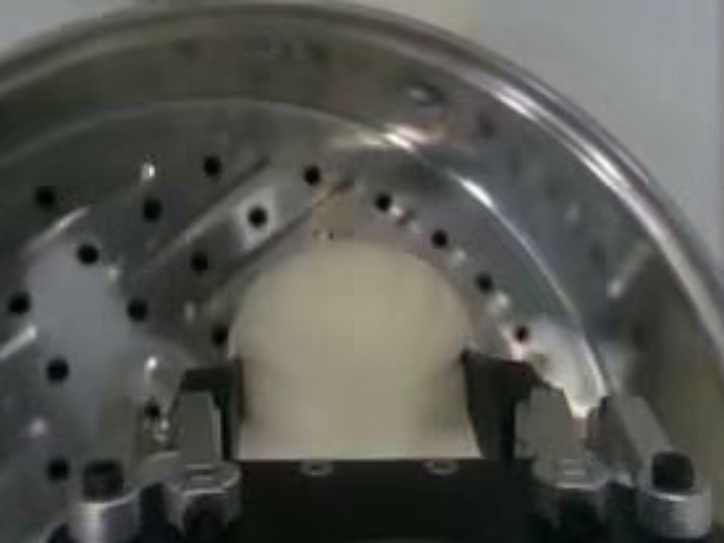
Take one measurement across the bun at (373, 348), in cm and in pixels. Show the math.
Physical size ~ 6.1 cm
Edge pixels: (234, 348), (460, 348)
Size in pixels = 460 - 234 = 226 px
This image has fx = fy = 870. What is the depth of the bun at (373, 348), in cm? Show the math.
Distance from the camera = focal length * physical size / size in pixels = 870 * 6.1 / 226 = 23.5 cm
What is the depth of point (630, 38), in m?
0.54
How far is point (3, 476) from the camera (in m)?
0.25
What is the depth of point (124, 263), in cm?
27.4
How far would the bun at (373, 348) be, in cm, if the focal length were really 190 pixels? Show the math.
Distance from the camera = focal length * physical size / size in pixels = 190 * 6.1 / 226 = 5.1 cm
